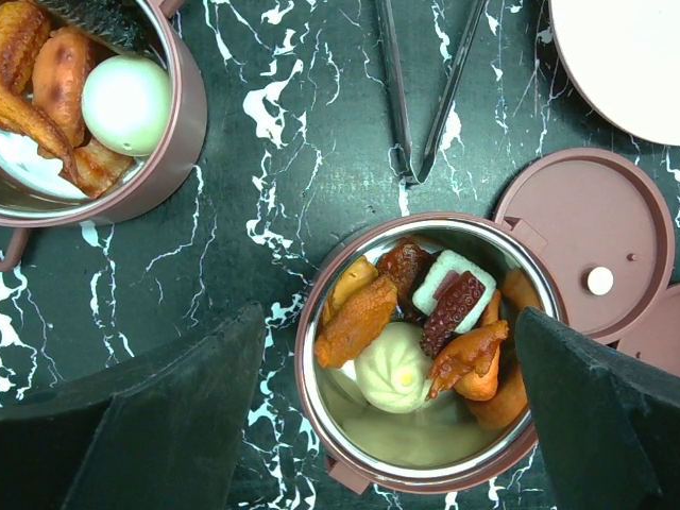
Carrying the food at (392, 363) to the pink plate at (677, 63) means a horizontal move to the right in the frame.
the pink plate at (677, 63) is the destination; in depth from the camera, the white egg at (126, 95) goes farther
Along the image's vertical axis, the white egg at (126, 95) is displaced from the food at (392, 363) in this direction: up.
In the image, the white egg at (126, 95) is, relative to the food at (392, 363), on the left.
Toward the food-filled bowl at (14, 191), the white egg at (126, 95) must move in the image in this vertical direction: down.
